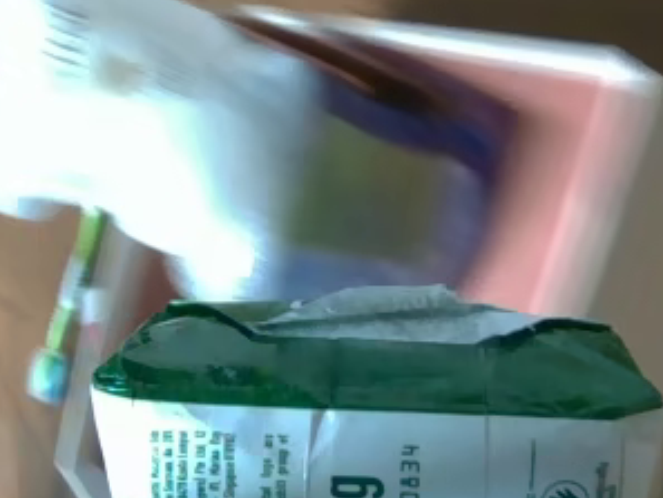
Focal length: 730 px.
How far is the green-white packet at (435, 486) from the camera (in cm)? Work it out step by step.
True size ≈ 5.1 cm
Opposite edges: (112, 485), (647, 488)
Size in pixels = √((647 - 112)² + (488 - 485)²) = 535 px
Depth = focal length · true size / size in pixels = 730 · 5.1 / 535 = 7.0 cm
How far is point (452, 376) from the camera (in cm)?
7.0
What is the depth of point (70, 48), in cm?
19.7
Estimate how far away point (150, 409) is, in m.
0.07
